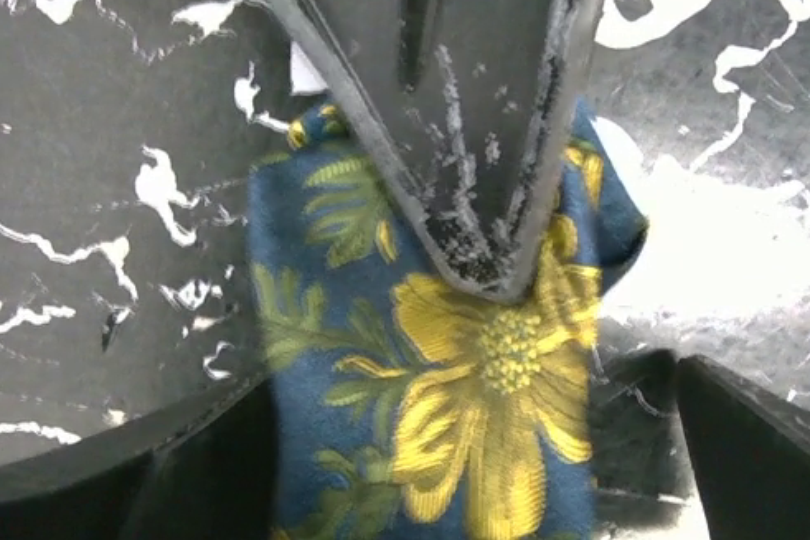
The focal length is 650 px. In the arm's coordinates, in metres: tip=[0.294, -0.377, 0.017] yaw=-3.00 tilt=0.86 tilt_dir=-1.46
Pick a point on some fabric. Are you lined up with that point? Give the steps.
Fabric: pixel (434, 525)
Going straight down, the gripper lands at: (492, 368)
Gap right in the image ~ -0.009 m
Gap up in the image ~ -0.016 m
Image right, in the arm's axes = (cos(yaw), sin(yaw)) = (cos(-3.00), sin(-3.00)) = (-0.990, -0.141)
Image up, in the arm's axes = (-sin(yaw), cos(yaw)) = (0.141, -0.990)
Move = gap right * image right + gap up * image up = -0.009 * (-0.990, -0.141) + (-0.016) * (0.141, -0.990) = (0.007, 0.017) m
Target = tip + move = (0.294, -0.377) + (0.007, 0.017) = (0.301, -0.360) m
Distance to move = sqrt(0.007**2 + 0.017**2) = 0.018 m
Lined up (within 0.02 m)? 0.018 < 0.02, so yes
